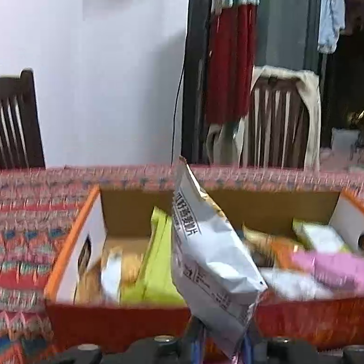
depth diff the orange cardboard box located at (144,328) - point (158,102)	-67.6 in.
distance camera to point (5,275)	14.1 in.
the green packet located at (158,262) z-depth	11.3 in.
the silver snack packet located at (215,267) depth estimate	4.1 in.
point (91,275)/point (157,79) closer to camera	Point (91,275).
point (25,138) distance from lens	44.6 in.
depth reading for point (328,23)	88.0 in.
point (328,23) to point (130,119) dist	62.2 in.
